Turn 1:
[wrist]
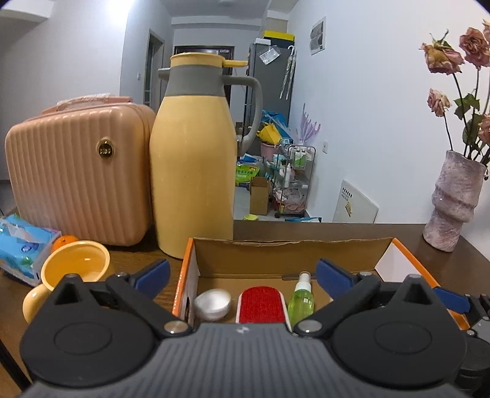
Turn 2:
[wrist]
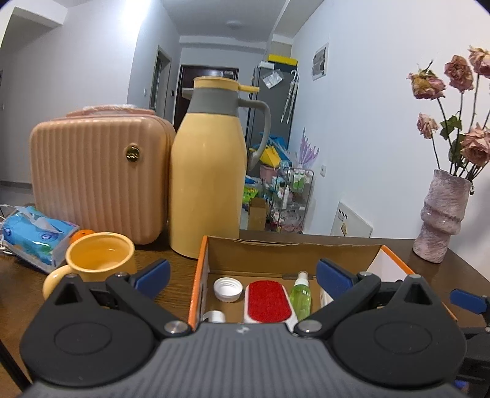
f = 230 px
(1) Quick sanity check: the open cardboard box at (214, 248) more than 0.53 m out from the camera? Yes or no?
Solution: No
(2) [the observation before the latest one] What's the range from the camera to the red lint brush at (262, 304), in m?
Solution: 0.237 m
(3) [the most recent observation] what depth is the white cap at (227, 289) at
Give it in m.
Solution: 0.316 m
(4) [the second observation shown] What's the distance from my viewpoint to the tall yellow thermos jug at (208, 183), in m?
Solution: 0.366 m
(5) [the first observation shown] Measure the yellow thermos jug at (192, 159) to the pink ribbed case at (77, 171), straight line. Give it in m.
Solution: 0.189 m
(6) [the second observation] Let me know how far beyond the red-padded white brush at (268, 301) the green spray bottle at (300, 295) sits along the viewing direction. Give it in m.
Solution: 0.041 m
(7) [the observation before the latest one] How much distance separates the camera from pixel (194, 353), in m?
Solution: 0.048 m
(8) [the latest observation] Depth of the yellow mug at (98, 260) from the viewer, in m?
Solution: 0.280 m
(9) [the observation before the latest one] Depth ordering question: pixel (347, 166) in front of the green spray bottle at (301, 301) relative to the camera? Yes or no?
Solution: No
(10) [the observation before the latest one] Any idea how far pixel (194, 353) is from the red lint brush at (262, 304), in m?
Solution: 0.206 m
